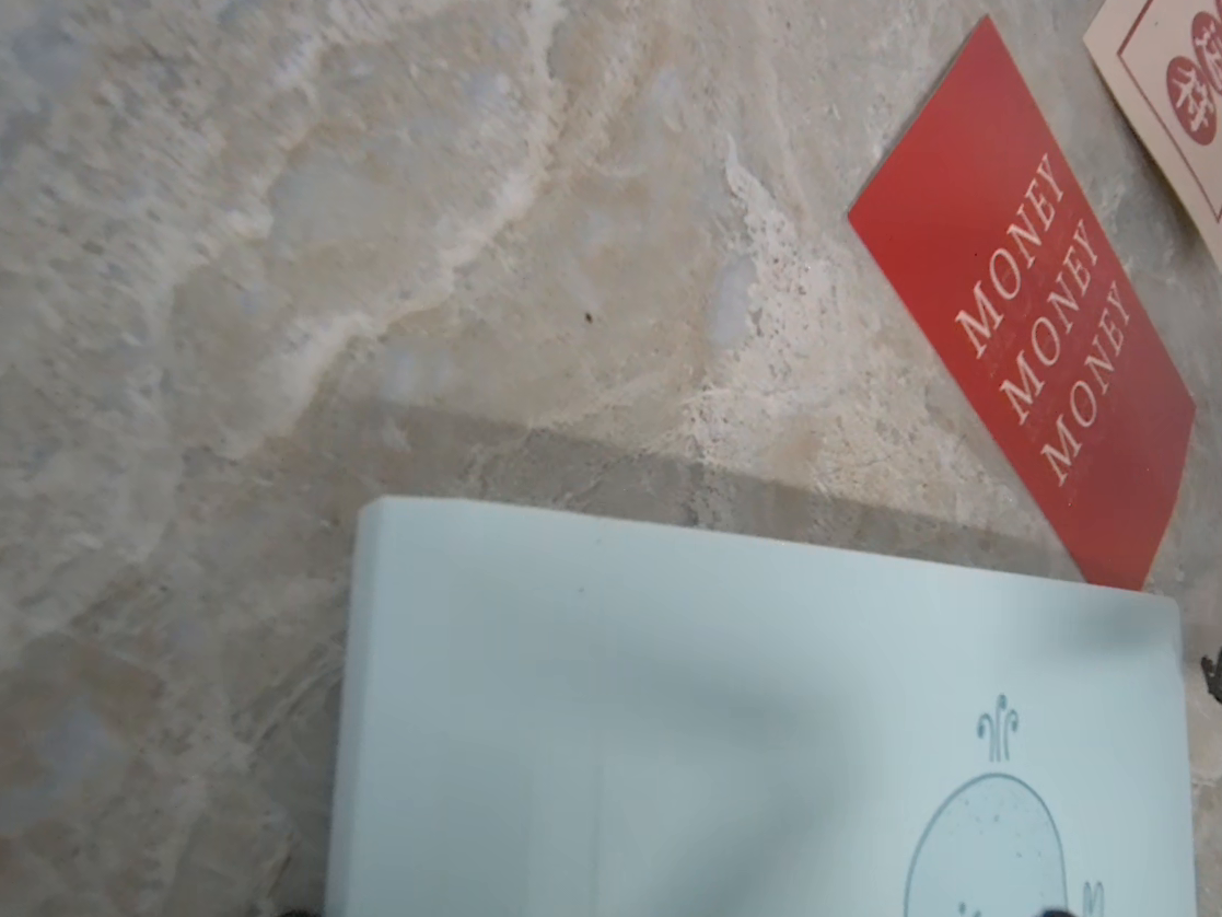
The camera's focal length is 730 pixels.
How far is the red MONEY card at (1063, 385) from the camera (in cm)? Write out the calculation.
Actual span ≈ 14.4 cm
Edges: (918, 114), (1155, 556)
Apparent span = √((1155 − 918)² + (556 − 114)²) = 502 px
Depth = focal length × actual span ÷ apparent span = 730 × 14.4 ÷ 502 = 20.9 cm
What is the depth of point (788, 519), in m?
0.149
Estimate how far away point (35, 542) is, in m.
0.086
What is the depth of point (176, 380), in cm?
9.5
